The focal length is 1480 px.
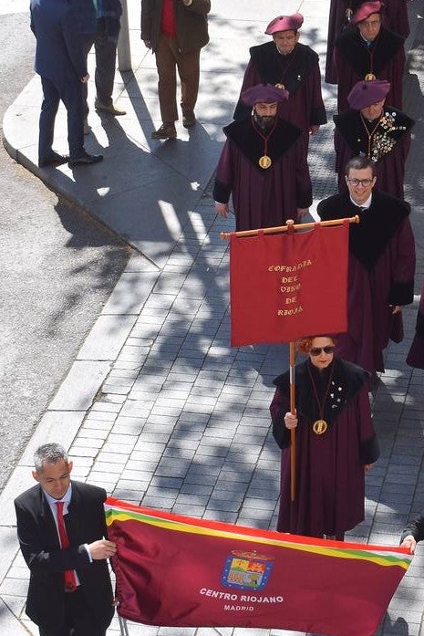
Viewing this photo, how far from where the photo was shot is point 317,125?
10.6 m

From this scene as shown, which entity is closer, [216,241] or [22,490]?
[22,490]

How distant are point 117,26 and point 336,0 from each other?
1.91 metres

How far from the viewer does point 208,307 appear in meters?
10.4

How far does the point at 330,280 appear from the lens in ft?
24.5

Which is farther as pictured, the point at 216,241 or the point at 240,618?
the point at 216,241

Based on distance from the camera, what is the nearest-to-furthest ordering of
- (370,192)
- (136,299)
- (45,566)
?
1. (45,566)
2. (370,192)
3. (136,299)

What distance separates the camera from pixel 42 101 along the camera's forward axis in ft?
41.3

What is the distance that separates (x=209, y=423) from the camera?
923 cm

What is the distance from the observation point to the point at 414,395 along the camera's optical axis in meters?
9.32

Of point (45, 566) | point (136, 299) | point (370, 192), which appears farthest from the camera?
point (136, 299)

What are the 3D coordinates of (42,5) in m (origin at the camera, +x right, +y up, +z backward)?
(-1.31, 2.41, -11.36)

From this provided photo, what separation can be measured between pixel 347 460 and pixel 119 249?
13.7 ft

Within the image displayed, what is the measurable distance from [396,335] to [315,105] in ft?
7.20

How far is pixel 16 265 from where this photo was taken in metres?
11.1

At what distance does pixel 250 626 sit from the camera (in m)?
6.81

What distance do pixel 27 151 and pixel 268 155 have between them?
330 centimetres

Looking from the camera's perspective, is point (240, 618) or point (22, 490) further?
point (22, 490)

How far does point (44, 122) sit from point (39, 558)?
6018 millimetres

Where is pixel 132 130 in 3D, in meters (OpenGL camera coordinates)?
(-0.68, 1.59, -12.56)

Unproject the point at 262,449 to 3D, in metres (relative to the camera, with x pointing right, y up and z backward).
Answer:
(0.30, -0.78, -8.97)

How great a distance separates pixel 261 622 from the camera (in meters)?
6.80

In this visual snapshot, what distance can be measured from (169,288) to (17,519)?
413 centimetres
